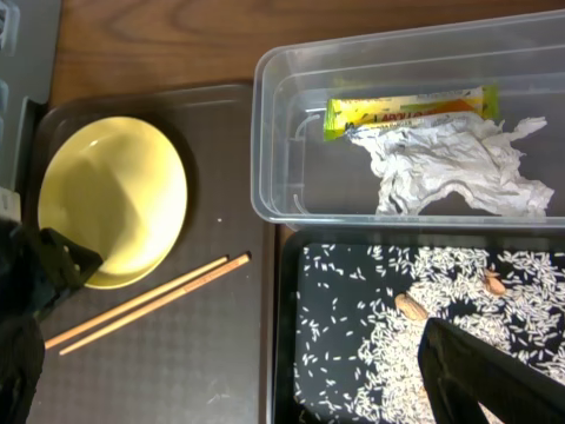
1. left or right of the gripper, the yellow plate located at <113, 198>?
left
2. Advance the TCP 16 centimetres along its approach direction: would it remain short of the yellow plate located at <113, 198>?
yes
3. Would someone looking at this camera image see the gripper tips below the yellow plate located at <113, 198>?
yes
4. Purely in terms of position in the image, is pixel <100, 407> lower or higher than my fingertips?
lower
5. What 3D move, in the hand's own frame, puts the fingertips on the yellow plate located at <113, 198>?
12.7 centimetres to the left, 9.3 centimetres down, 31.9 centimetres forward
